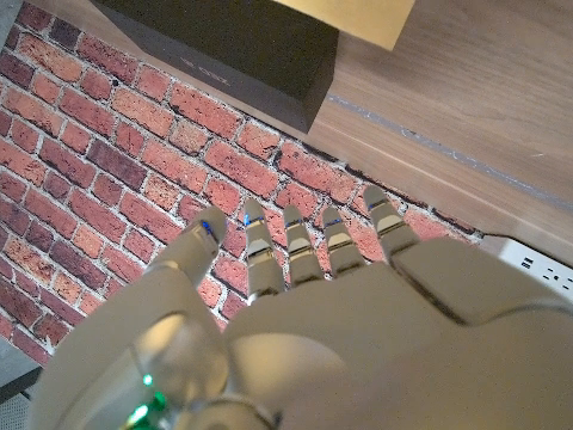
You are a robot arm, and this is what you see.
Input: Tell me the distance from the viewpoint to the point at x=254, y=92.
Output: Roughly 229mm.
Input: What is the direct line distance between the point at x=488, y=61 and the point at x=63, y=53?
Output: It's about 903mm.
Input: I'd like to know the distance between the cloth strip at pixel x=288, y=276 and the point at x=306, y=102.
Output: I don't see any cloth strip in this image.
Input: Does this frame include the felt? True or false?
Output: false
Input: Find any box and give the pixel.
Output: x=229, y=54
